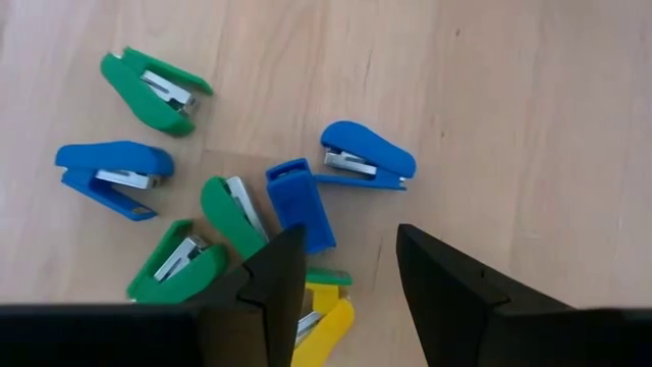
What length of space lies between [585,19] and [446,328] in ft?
0.530

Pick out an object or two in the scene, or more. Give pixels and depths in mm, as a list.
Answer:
- yellow stapler [325, 318]: 128 mm

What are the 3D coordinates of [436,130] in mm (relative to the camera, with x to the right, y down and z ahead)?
(50, -24, 148)

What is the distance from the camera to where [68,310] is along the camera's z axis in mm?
35

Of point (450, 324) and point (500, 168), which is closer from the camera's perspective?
point (450, 324)

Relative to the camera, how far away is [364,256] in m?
0.145

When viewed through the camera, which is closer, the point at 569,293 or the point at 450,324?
the point at 450,324

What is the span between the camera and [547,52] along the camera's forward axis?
15.0 centimetres

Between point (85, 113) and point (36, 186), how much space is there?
0.038 metres

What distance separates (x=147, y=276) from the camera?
128mm

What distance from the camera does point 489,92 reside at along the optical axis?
149 millimetres

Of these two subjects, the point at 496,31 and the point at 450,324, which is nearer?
the point at 450,324

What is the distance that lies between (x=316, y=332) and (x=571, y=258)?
118 mm

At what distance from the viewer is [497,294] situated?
2.44 inches

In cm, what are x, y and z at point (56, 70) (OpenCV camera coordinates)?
(-11.9, -5.0, 14.5)

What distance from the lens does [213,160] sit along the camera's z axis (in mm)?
145

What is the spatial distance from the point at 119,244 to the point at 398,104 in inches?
5.39

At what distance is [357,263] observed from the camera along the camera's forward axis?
0.145 metres
